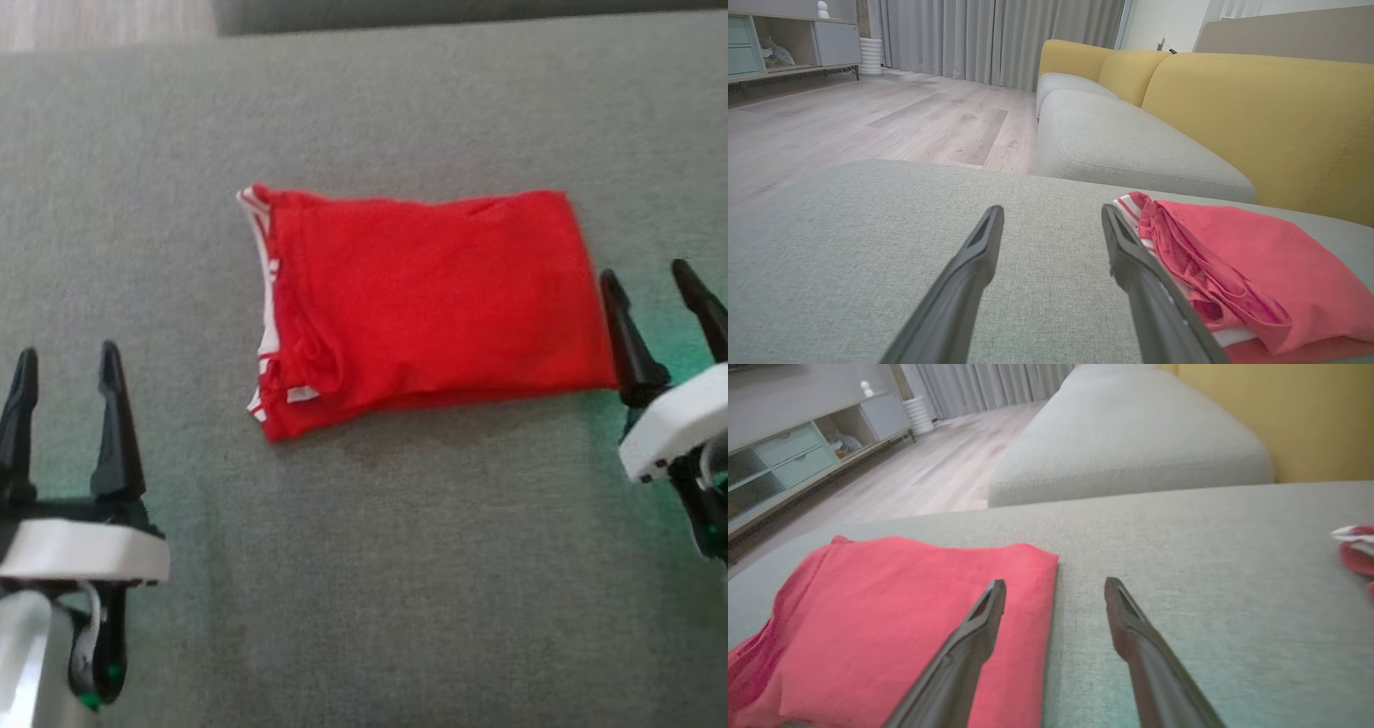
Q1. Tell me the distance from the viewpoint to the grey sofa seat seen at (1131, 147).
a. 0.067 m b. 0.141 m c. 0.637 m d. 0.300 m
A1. c

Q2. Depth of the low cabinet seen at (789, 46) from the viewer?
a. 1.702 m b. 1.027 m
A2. a

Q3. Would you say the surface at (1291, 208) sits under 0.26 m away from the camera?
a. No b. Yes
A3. a

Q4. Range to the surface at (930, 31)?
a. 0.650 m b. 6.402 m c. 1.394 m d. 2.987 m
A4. d

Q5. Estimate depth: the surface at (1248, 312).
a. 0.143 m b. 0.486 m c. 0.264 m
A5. a

